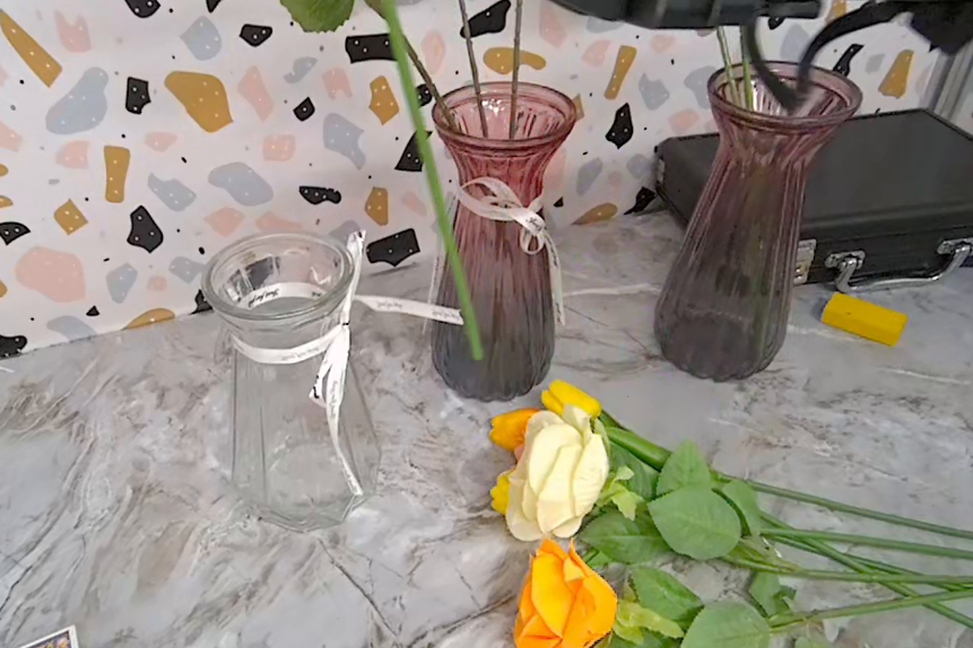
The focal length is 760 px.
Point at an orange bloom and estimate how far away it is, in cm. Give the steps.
Pixel: (568, 602)
Opposite edges: (521, 592), (612, 623)
Size in the image = √((612 - 521)² + (623 - 592)²) = 96 px
Real size ≈ 5.6 cm
Distance from the camera = focal length × real size / size in the image = 760 × 5.6 / 96 = 44.3 cm
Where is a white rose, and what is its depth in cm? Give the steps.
Pixel: (561, 471)
Opposite edges: (535, 542), (581, 411)
Size in the image = √((581 - 535)² + (542 - 411)²) = 139 px
Real size ≈ 8.6 cm
Distance from the camera = focal length × real size / size in the image = 760 × 8.6 / 139 = 47.0 cm
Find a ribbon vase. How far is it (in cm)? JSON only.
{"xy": [493, 189], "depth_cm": 50.8}
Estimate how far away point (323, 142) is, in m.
0.699
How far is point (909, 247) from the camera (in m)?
0.691
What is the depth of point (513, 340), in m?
0.576
